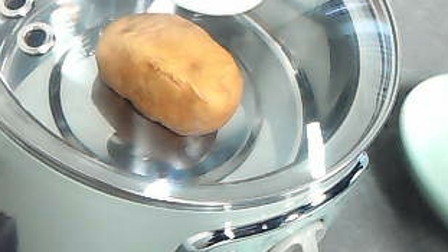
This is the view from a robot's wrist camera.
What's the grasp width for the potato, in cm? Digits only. 6.1
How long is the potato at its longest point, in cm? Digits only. 9.1
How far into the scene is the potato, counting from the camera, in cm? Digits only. 37.0
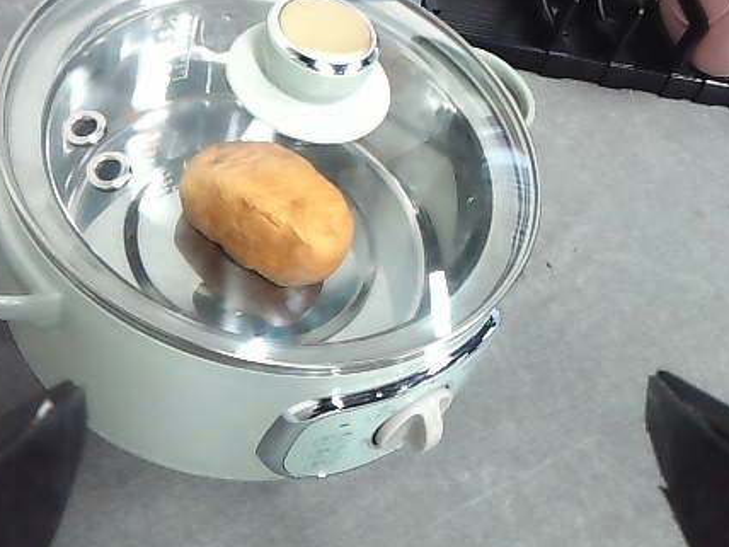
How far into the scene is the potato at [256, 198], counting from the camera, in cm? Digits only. 36.9
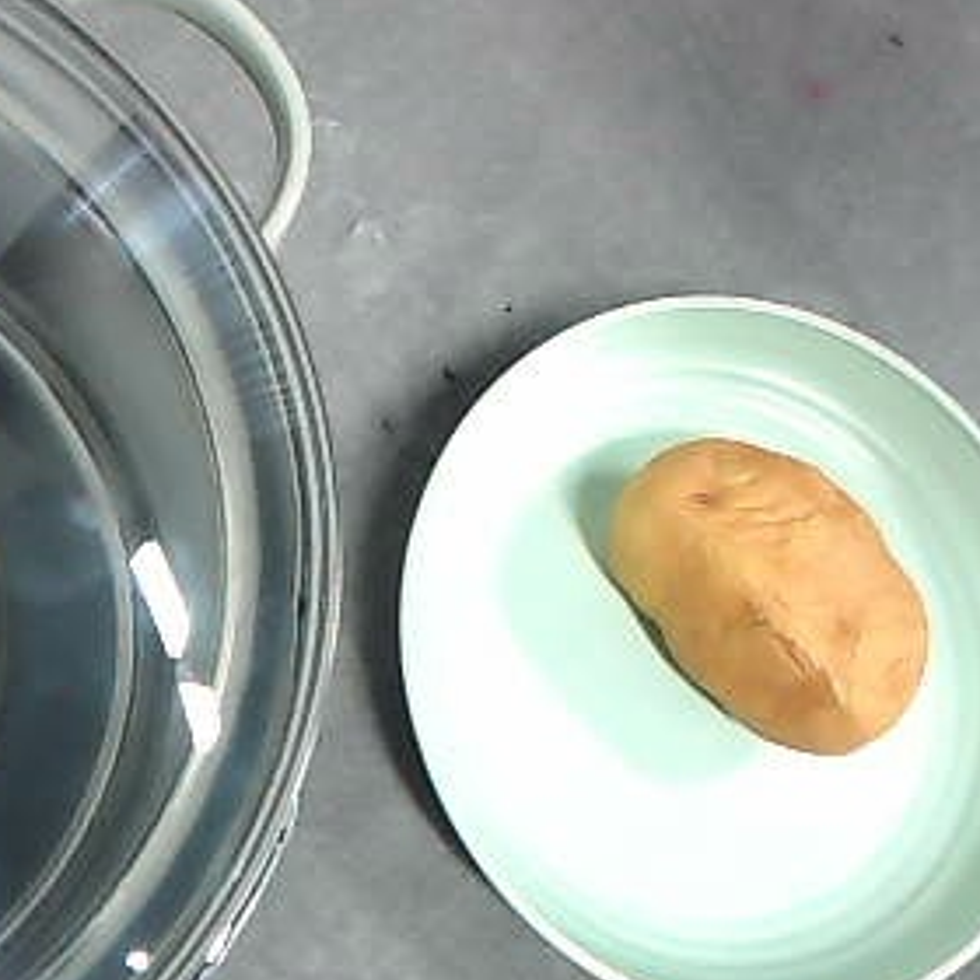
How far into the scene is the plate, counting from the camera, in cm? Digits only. 44.8
